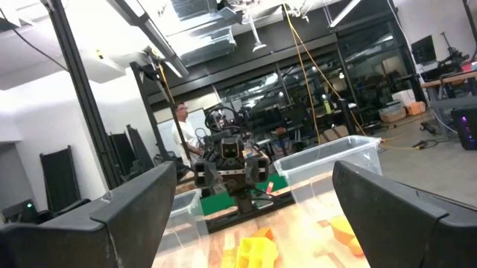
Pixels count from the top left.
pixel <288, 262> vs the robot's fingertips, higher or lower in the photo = Lower.
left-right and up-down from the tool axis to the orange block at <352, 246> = 197 millimeters to the right, then 292 millimeters down.
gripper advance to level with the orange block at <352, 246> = 242 millimeters.
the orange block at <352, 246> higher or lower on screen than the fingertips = Lower.
